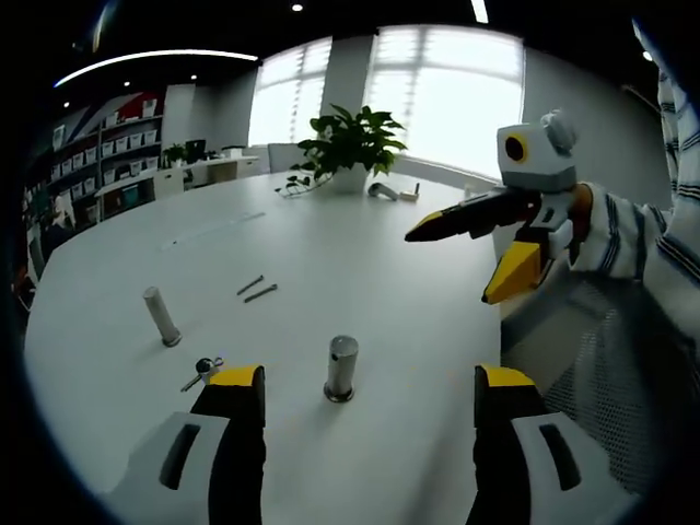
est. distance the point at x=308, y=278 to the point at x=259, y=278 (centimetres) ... 7.2
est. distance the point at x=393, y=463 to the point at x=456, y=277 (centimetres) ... 32.8
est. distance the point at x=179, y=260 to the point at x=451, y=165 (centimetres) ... 246.0
